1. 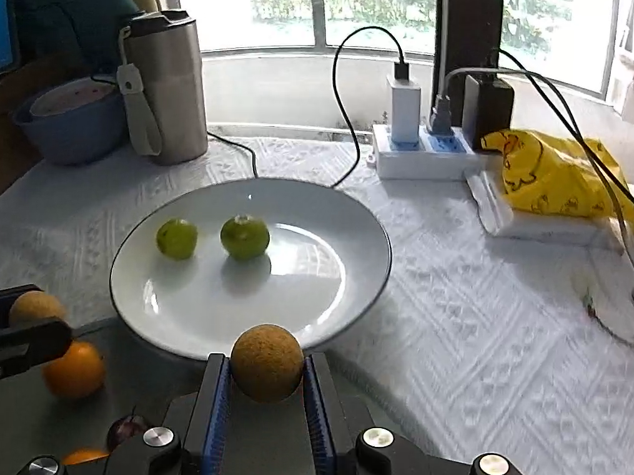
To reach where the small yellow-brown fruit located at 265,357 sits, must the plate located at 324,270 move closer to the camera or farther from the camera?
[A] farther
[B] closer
[B] closer

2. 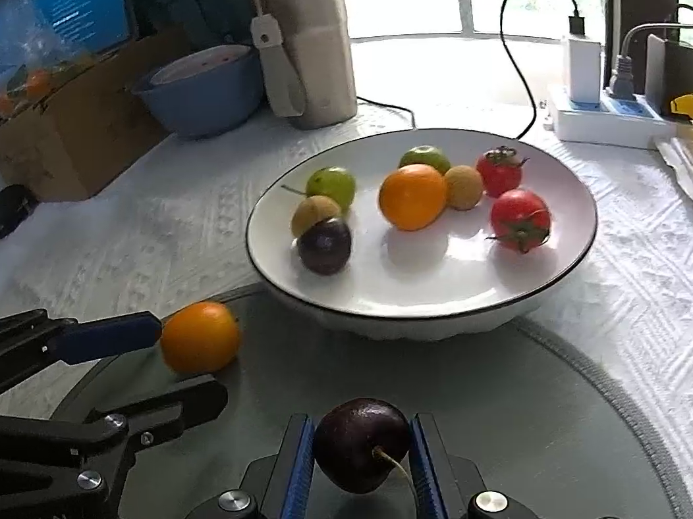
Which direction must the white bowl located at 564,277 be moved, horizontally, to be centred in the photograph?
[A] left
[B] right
[A] left

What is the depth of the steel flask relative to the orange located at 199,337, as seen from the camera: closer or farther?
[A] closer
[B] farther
[B] farther

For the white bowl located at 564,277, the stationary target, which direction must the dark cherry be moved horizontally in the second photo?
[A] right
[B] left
[A] right

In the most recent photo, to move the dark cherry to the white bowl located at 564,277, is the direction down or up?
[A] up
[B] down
[A] up

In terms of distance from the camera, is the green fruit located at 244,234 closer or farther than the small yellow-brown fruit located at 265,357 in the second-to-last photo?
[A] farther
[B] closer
[A] farther

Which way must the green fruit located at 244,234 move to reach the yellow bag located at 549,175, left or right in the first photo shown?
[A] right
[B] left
[A] right

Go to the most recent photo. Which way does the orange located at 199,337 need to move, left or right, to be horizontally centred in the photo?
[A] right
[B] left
[A] right

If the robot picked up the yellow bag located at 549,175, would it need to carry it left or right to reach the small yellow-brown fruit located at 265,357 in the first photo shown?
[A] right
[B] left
[B] left

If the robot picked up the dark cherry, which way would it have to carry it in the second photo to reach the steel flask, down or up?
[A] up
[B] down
[A] up

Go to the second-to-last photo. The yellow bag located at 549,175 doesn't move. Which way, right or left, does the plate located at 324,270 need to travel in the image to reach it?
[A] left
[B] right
[B] right

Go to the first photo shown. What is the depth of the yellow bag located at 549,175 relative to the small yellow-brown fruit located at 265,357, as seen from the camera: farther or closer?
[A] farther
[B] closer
[A] farther

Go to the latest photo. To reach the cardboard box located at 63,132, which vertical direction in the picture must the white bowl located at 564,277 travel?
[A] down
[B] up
[B] up

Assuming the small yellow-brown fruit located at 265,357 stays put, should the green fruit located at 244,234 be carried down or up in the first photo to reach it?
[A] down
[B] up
[A] down

